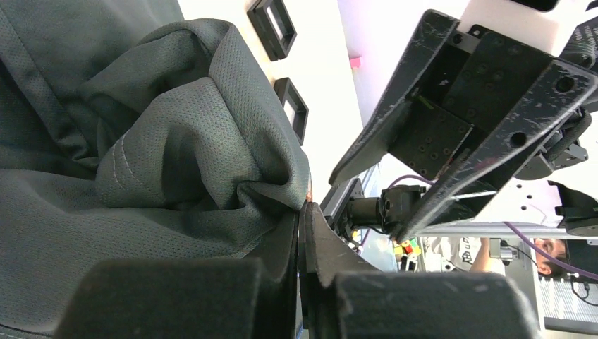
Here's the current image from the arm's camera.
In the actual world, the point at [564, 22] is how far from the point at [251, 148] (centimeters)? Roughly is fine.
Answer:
18 centimeters
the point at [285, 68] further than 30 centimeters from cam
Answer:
yep
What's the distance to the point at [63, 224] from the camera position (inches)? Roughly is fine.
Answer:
5 inches
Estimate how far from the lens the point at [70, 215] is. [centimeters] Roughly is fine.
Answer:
13 centimeters
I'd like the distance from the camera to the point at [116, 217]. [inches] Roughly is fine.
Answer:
5 inches
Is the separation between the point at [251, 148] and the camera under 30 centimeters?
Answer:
yep
